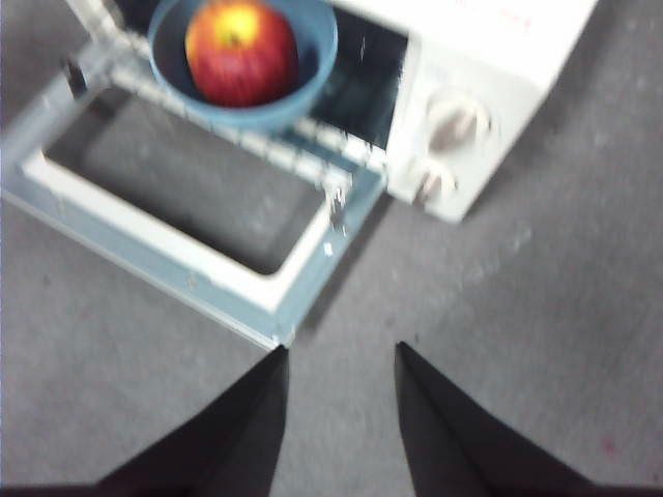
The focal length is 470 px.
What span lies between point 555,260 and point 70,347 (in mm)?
397

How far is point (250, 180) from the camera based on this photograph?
0.41 m

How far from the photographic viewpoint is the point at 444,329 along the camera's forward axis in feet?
1.23

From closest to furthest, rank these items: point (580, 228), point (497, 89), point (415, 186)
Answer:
point (497, 89)
point (415, 186)
point (580, 228)

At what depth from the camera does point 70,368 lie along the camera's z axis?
36.0 centimetres

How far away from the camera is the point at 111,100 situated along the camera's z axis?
0.44m

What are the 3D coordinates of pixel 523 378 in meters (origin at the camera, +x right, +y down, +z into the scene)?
(0.142, 0.102, 0.362)

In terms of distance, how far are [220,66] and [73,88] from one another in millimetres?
189

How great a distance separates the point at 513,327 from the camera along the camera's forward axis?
0.38 m

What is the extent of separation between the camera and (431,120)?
26.6 centimetres

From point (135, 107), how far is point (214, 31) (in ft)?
0.59

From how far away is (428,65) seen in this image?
0.23m

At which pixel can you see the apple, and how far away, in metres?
[239,53], 0.295 metres

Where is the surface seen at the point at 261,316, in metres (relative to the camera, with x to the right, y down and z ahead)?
(-0.056, 0.050, 0.334)

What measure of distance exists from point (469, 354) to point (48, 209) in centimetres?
34.9

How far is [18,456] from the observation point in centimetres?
33.8

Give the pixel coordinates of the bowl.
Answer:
(301, 87)

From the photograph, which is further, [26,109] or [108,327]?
[26,109]
